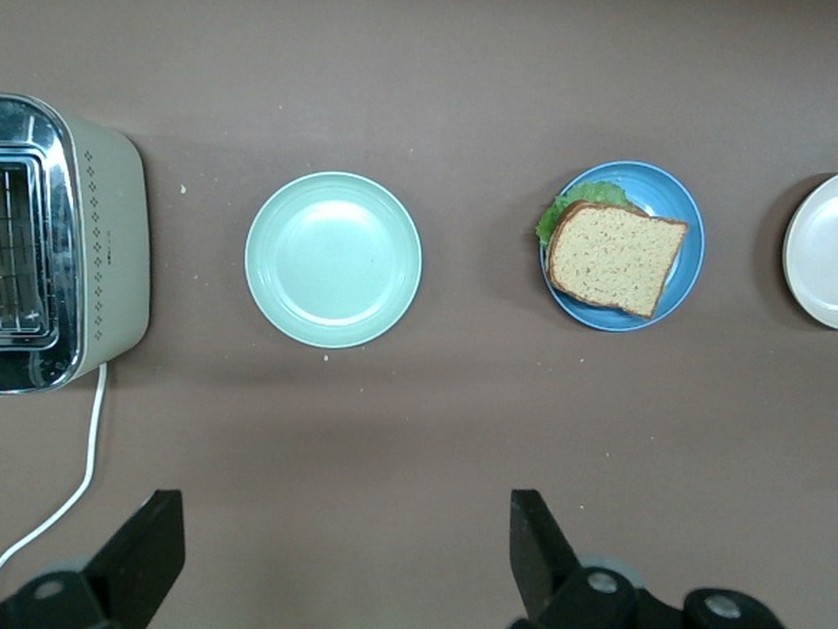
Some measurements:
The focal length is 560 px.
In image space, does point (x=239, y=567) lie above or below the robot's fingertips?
below

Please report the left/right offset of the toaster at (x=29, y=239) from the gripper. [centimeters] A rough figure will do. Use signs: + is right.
-30

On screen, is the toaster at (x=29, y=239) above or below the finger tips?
above

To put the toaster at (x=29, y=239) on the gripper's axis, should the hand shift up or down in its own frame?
up

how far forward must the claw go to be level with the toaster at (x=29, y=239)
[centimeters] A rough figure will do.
32

